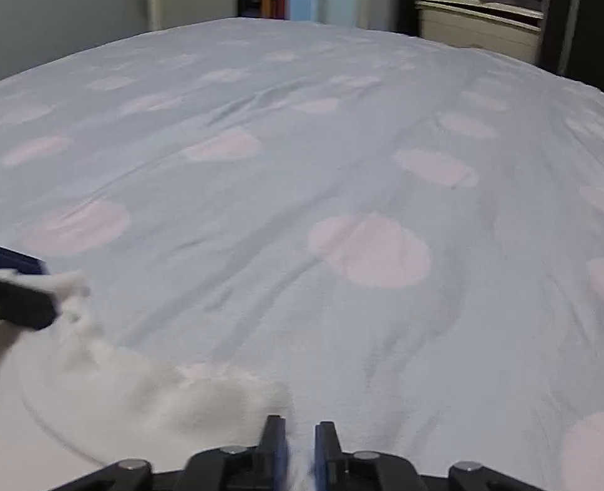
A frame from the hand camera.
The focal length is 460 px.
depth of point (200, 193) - 312 millimetres.
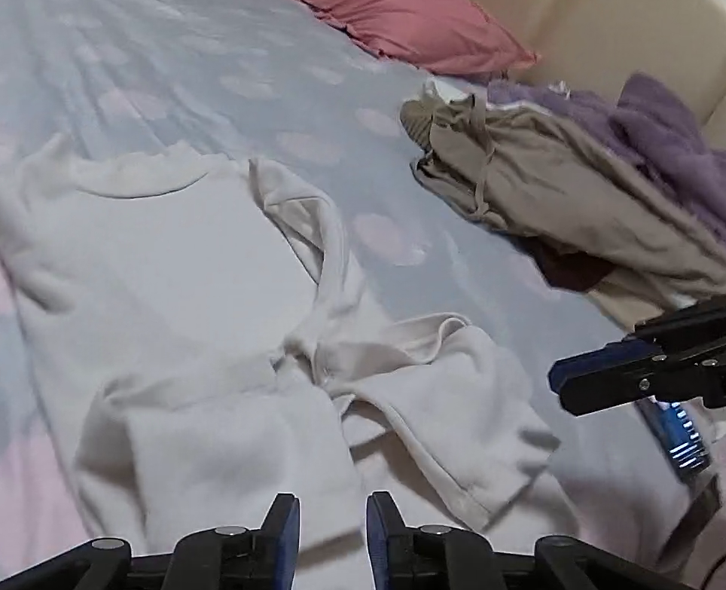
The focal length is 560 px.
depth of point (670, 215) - 545 millimetres.
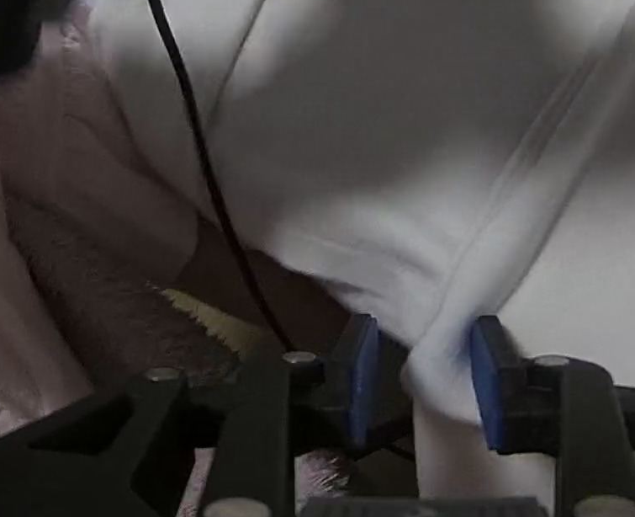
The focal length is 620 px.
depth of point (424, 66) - 212 millimetres.
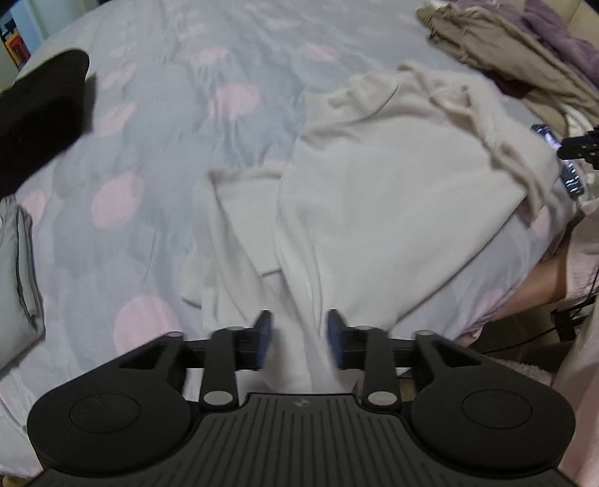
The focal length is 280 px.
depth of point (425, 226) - 252 millimetres.
